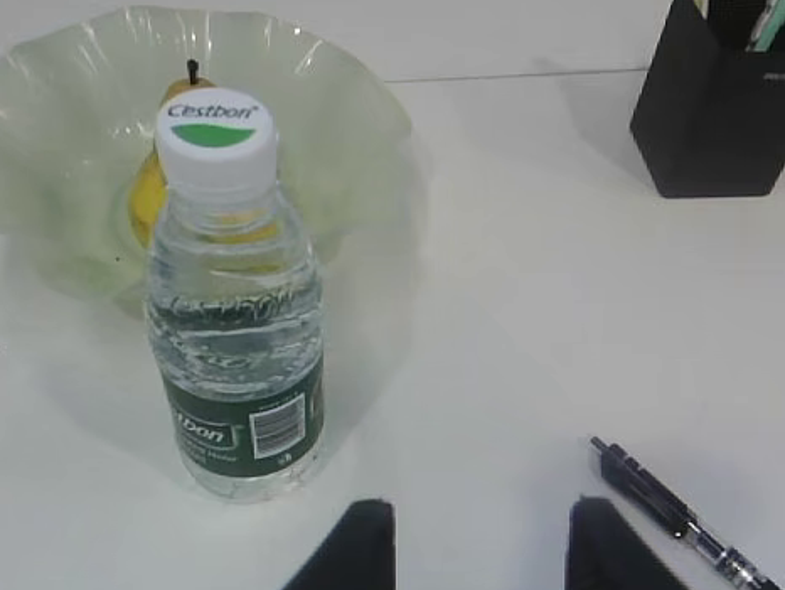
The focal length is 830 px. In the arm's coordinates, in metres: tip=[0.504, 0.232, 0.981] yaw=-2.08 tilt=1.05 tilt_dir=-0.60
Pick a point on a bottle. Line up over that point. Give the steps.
Bottle: at (234, 294)
Where the gripper would land: below the picture
Error right in the picture ~ -0.062 m
Error up in the picture ~ 0.119 m
Picture right, in the arm's axes = (cos(yaw), sin(yaw)) = (cos(-2.08), sin(-2.08)) = (-0.487, -0.873)
Picture up, in the arm's axes = (-sin(yaw), cos(yaw)) = (0.873, -0.487)
Move = error right * picture right + error up * picture up = -0.062 * (-0.487, -0.873) + 0.119 * (0.873, -0.487) = (0.134, -0.004) m
New position = tip + move = (0.504, 0.232) + (0.134, -0.004) = (0.638, 0.228) m
Distance to move = sqrt(0.134**2 + (-0.004)**2) = 0.134 m
Already lined up (within 0.02 m)? 0.134 >= 0.02, so no
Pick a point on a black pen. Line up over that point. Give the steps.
Black pen: at (624, 474)
Where the gripper would land: below the picture
Error right in the picture ~ 0.100 m
Error up in the picture ~ 0.137 m
Picture right, in the arm's axes = (cos(yaw), sin(yaw)) = (cos(-2.08), sin(-2.08)) = (-0.487, -0.873)
Picture up, in the arm's axes = (-sin(yaw), cos(yaw)) = (0.873, -0.487)
Move = error right * picture right + error up * picture up = 0.100 * (-0.487, -0.873) + 0.137 * (0.873, -0.487) = (0.071, -0.154) m
New position = tip + move = (0.504, 0.232) + (0.071, -0.154) = (0.575, 0.078) m
Distance to move = sqrt(0.071**2 + (-0.154)**2) = 0.170 m
Already lined up (within 0.02 m)? 0.170 >= 0.02, so no
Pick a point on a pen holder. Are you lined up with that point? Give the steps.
Pen holder: at (725, 112)
Where the gripper would land: below the picture
Error right in the picture ~ 0.161 m
Error up in the picture ~ 0.337 m
Picture right, in the arm's axes = (cos(yaw), sin(yaw)) = (cos(-2.08), sin(-2.08)) = (-0.487, -0.873)
Picture up, in the arm's axes = (-sin(yaw), cos(yaw)) = (0.873, -0.487)
Move = error right * picture right + error up * picture up = 0.161 * (-0.487, -0.873) + 0.337 * (0.873, -0.487) = (0.216, -0.305) m
New position = tip + move = (0.504, 0.232) + (0.216, -0.305) = (0.720, -0.073) m
Distance to move = sqrt(0.216**2 + (-0.305)**2) = 0.374 m
Lined up (within 0.02 m)? 0.374 >= 0.02, so no
